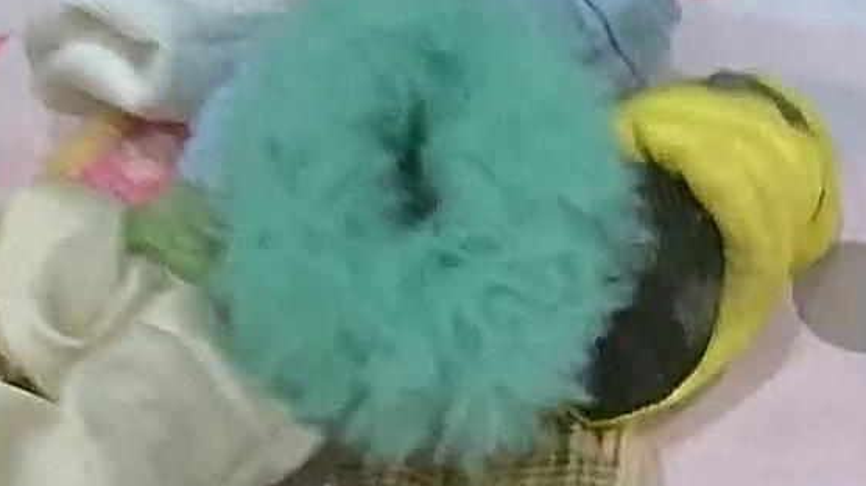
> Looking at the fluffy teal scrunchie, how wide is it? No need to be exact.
7 centimeters wide.
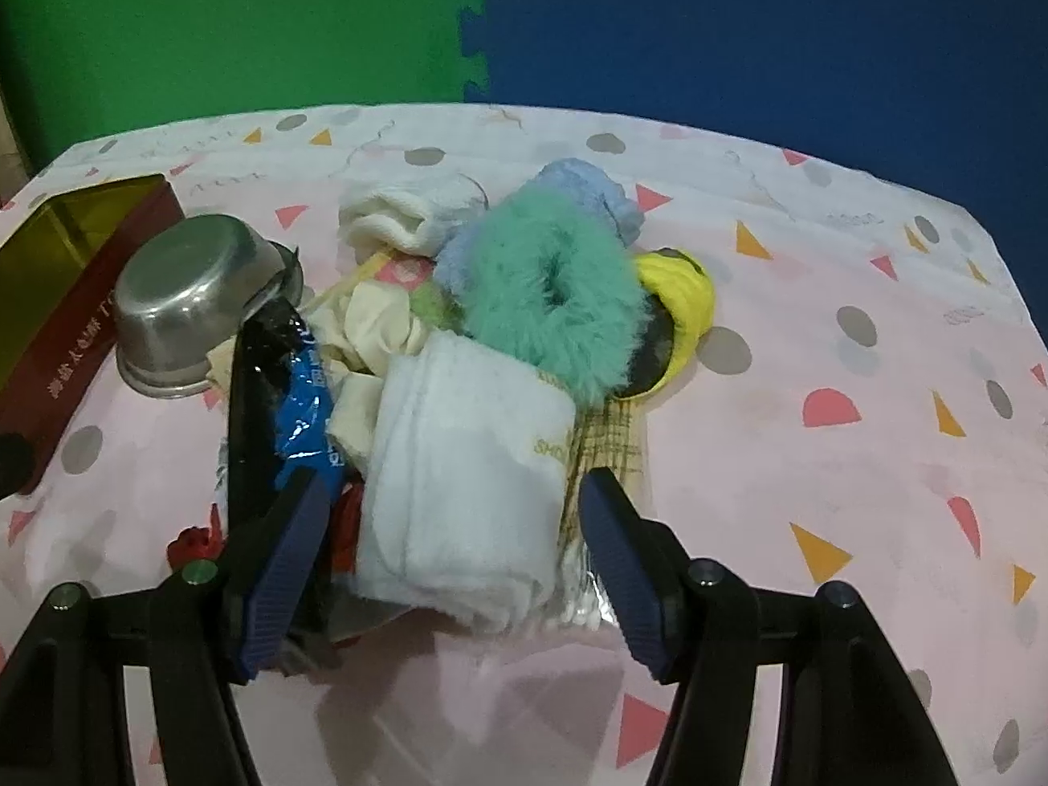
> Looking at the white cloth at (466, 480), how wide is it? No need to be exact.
6 centimeters wide.
